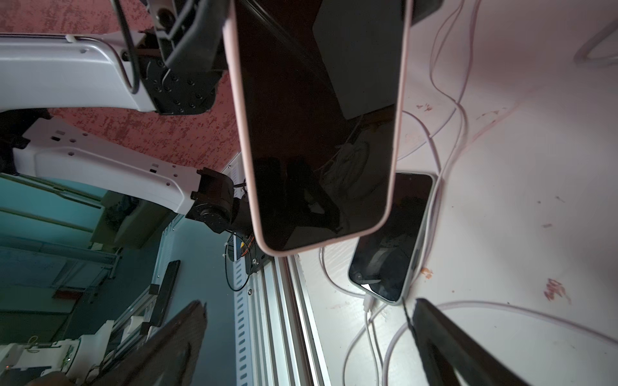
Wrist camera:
Input: Compute the distance between the fingertips and the slim pink-cased phone. A rough figure will do. Answer in a sentence.
Output: Distance from the claw tips to the slim pink-cased phone is estimated at 11 cm.
